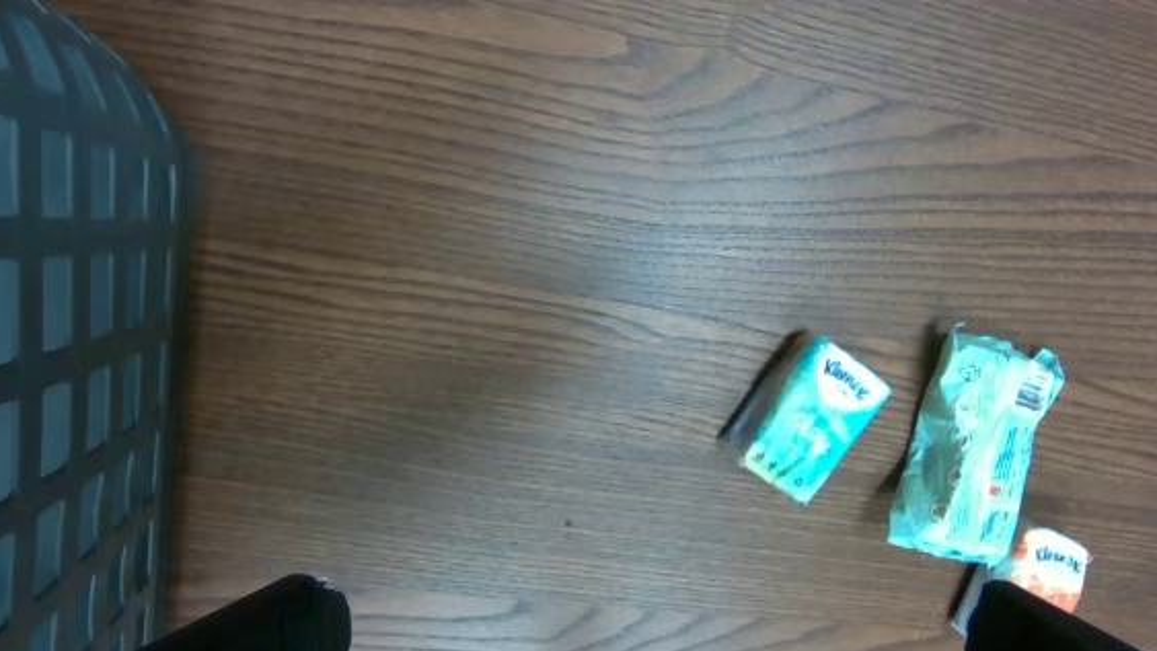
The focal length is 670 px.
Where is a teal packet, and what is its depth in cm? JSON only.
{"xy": [993, 389], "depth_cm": 34.3}
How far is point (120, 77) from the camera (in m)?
0.225
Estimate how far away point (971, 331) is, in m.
0.364
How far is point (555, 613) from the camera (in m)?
0.353
